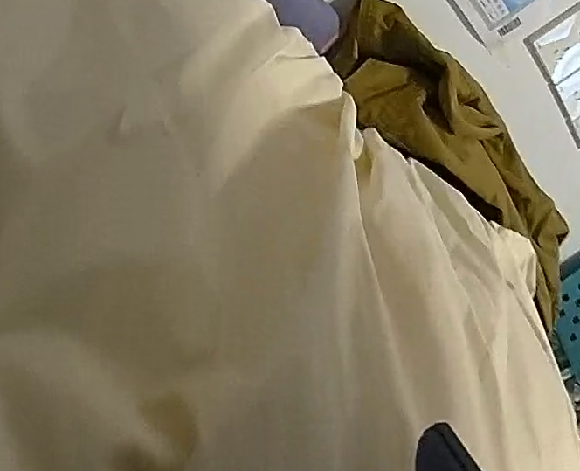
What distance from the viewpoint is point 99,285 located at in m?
0.099

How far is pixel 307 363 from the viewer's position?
0.119m

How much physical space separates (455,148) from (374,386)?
31.2cm

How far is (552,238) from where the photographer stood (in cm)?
50.4

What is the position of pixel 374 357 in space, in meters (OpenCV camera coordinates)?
(0.022, 0.031, 0.137)

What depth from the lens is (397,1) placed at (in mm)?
422

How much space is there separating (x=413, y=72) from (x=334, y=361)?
335mm

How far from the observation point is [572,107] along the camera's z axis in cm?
57.0

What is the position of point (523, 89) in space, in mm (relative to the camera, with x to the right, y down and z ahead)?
(256, -161, 533)

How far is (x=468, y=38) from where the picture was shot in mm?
467

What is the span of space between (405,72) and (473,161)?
87 millimetres

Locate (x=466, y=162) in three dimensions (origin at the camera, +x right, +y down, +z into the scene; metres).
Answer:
(0.140, -0.059, 0.407)

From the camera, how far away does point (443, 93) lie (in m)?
0.399

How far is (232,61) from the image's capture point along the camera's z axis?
16.6 centimetres

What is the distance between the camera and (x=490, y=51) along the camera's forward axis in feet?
1.589
